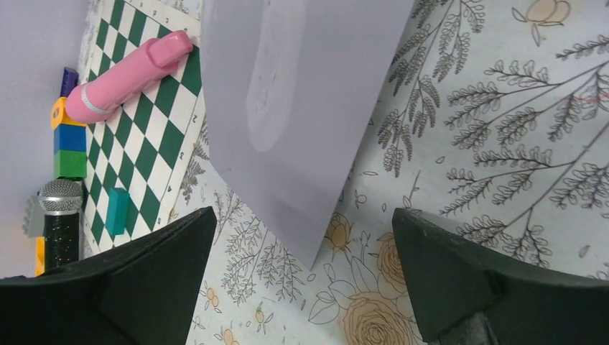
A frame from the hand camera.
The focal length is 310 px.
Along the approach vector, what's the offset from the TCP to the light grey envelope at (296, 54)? Roughly 6.6 centimeters.
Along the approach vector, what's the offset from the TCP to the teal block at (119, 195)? Roughly 12.1 centimeters.
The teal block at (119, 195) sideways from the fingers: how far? About 20.7 centimeters left.
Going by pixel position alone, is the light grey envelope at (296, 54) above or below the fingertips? The light grey envelope at (296, 54) appears above the fingertips in the image.
